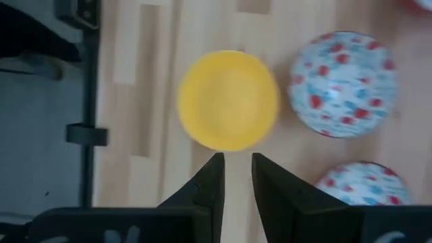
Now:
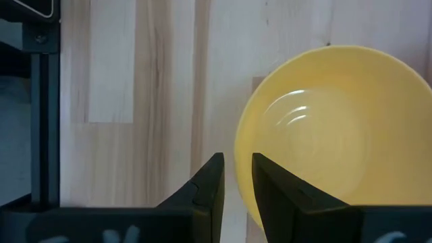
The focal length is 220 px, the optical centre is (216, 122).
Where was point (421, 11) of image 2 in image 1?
[294, 33]
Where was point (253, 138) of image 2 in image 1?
[195, 96]
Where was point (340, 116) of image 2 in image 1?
[245, 88]
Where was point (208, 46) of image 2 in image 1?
[177, 46]
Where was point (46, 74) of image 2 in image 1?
[92, 56]
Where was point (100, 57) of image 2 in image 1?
[120, 48]
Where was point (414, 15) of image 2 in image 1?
[290, 34]
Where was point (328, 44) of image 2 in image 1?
[239, 49]
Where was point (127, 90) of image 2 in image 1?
[133, 67]
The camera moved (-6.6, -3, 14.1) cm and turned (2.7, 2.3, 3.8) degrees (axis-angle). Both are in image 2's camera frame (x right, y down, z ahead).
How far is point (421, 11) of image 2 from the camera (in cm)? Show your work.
Same point in image 1: (294, 33)
Lens distortion: small
With the camera's turn undone = (294, 33) rotated by (-2.7, -2.3, -3.8) degrees = (277, 41)
Parallax in x = 277 − 421 = -144 px
Pixels from centre = 277 − 216 = 61 px
Depth = (focal length × move right − pixels from centre × move ahead) ÷ parallax = (220 × (-6.6) − 61 × 14.1) ÷ (-144) = (-1452 − 860.1) ÷ (-144) = -2312.1 ÷ (-144) = 16.1 cm
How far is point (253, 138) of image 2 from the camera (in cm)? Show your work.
Same point in image 1: (195, 96)
Lens distortion: small
With the camera's turn undone = (195, 96) rotated by (-2.7, -2.3, -3.8) degrees = (185, 108)
Parallax in x = 185 − 253 = -68 px
Pixels from centre = 185 − 216 = -31 px
Depth = (focal length × move right − pixels from centre × move ahead) ÷ parallax = (220 × (-6.6) − (-31) × 14.1) ÷ (-68) = (-1452 − (-437.1)) ÷ (-68) = -1014.9 ÷ (-68) = 14.9 cm
